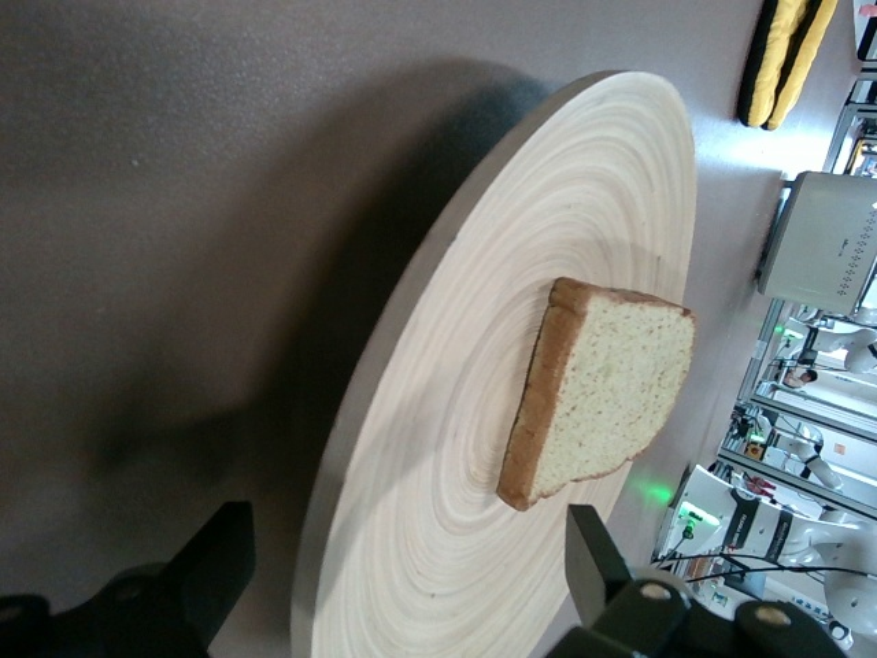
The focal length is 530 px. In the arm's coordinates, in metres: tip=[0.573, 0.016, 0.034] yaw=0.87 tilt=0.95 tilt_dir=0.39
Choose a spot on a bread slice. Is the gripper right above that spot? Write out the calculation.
Bread slice: pixel (613, 350)
Spot straight below the gripper: (374, 513)
Error right in the image ≈ 0.162 m
Error up in the image ≈ -0.006 m, ignoring height (the point only appears above the landing spot because of the viewpoint)
Image right, in the arm's axes = (cos(yaw), sin(yaw)) = (cos(0.87), sin(0.87)) = (0.645, 0.764)
Image up, in the arm's axes = (-sin(yaw), cos(yaw)) = (-0.764, 0.645)
Move = error right · image right + error up · image up = 0.162 · (0.645, 0.764) + (-0.006) · (-0.764, 0.645) = (0.109, 0.120) m
New position = tip + move = (0.573, 0.016) + (0.109, 0.120) = (0.682, 0.136) m
Length of the move = √(0.109² + 0.120²) = 0.162 m
Lined up (within 0.02 m)? 0.162 ≥ 0.02, so no
